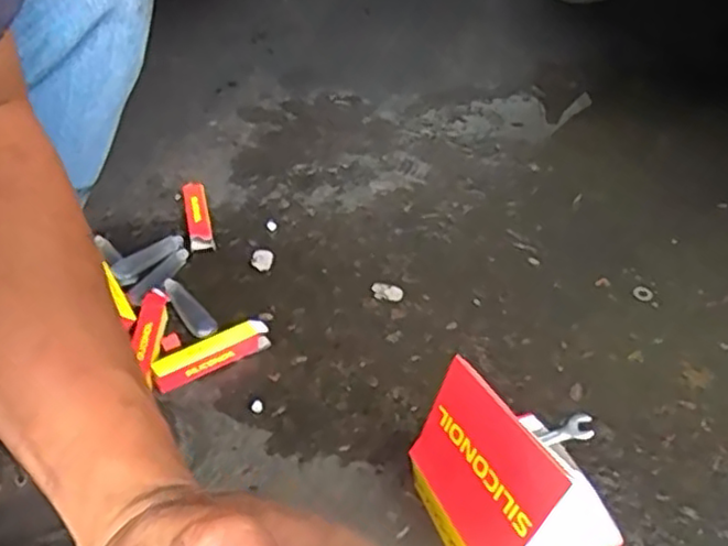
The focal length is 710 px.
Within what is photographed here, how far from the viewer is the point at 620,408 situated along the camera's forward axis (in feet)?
2.210

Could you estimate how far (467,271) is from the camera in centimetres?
83.4

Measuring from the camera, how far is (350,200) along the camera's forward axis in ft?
3.051

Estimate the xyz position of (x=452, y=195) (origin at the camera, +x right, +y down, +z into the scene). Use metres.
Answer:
(0.117, -0.103, 0.949)

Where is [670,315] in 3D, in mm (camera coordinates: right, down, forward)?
(334, 46, 783)

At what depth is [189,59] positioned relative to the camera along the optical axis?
1.240 metres

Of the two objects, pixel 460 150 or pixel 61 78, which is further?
pixel 460 150

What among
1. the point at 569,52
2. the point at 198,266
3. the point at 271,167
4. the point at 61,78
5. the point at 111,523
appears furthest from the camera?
the point at 569,52

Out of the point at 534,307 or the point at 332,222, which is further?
the point at 332,222

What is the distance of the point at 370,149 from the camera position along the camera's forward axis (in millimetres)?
1026

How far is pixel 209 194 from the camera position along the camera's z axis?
0.936 metres

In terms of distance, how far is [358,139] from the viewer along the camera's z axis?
1046 mm

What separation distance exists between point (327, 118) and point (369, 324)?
0.456m

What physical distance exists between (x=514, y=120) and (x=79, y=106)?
2.688 feet

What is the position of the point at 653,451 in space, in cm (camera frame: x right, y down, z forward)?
(25.6, 15.8, 63.5)

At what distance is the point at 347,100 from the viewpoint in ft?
3.799

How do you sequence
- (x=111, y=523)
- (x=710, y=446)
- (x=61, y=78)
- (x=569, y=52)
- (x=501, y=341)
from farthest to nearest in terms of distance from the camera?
(x=569, y=52) → (x=501, y=341) → (x=710, y=446) → (x=61, y=78) → (x=111, y=523)

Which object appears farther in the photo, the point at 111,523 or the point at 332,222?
the point at 332,222

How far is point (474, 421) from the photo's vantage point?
51.3cm

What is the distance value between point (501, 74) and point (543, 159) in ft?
1.341

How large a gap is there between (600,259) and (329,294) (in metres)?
0.328

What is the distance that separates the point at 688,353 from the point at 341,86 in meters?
0.702

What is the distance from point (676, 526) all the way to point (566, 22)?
42.59 inches
